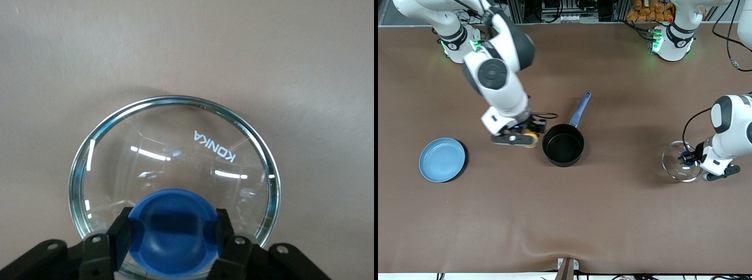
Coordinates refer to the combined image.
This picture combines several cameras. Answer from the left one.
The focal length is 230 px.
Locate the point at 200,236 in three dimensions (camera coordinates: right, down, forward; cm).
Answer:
(0.7, 5.6, 13.5)

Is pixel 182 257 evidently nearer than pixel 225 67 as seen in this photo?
Yes

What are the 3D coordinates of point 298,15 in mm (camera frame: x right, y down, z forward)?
(100, -117, 206)

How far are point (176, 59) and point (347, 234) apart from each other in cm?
27.9

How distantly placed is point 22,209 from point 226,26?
0.279m

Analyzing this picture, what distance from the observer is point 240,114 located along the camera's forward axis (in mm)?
226

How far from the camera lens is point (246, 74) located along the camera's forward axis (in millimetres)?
217

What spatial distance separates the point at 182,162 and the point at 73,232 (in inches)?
6.10

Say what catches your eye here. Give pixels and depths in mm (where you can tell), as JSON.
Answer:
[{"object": "blue knob", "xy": [173, 230], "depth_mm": 134}, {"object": "glass lid", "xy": [175, 158]}]

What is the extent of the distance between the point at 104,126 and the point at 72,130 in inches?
3.06

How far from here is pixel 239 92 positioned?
0.221 metres

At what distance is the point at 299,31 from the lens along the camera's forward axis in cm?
20.9

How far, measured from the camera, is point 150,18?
0.201 meters

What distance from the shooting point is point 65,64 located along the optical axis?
0.680 ft

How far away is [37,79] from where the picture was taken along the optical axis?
0.209m

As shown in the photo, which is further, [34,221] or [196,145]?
[34,221]

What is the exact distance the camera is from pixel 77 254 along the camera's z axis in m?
0.109
